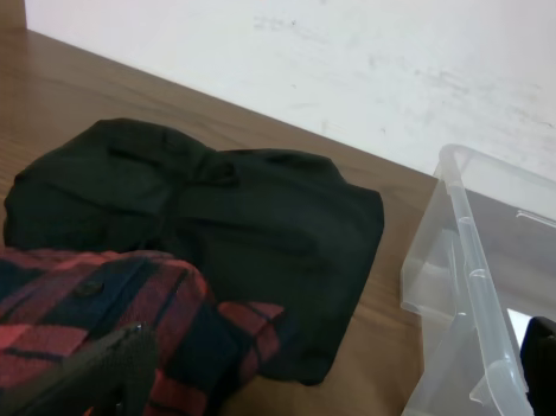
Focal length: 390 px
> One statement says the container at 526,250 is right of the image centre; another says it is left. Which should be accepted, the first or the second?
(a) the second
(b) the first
b
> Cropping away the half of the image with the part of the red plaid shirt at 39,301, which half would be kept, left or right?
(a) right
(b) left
a
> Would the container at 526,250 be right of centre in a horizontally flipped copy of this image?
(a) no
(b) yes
a
